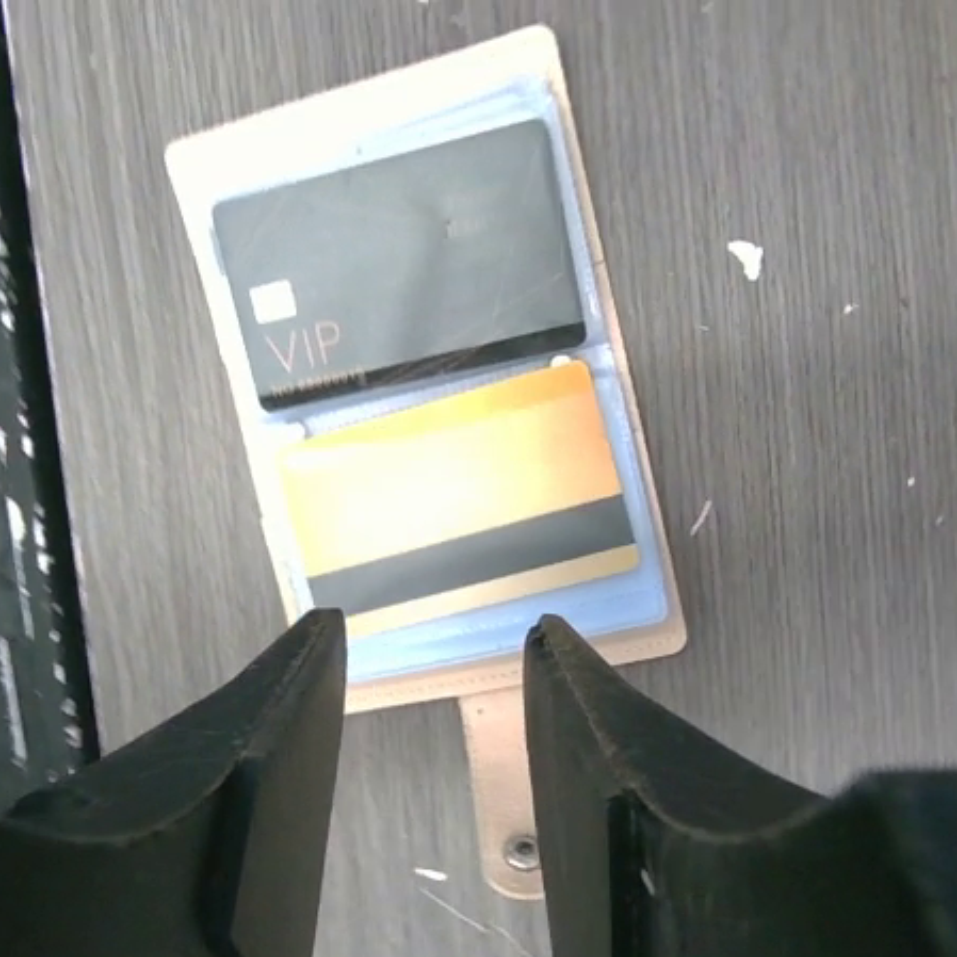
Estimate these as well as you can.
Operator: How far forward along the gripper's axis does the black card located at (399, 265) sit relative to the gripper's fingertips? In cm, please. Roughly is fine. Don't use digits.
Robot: eleven centimetres
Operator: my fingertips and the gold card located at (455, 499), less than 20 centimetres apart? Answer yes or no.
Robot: yes
